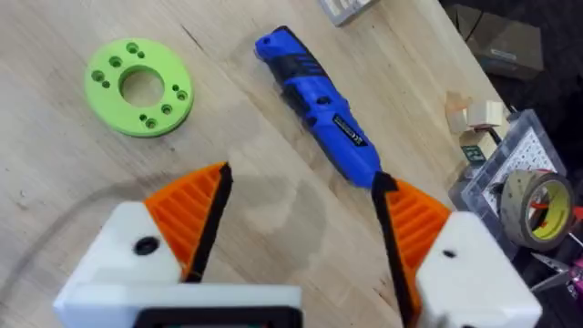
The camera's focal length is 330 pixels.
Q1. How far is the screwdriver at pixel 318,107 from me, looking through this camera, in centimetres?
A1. 35 cm

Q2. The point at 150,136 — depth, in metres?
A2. 0.31 m

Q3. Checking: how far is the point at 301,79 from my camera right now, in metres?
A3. 0.34 m

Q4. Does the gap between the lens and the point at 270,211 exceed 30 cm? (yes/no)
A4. Yes

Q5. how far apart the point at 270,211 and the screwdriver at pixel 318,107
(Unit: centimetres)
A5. 12 cm

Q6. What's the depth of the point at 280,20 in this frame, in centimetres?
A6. 38 cm

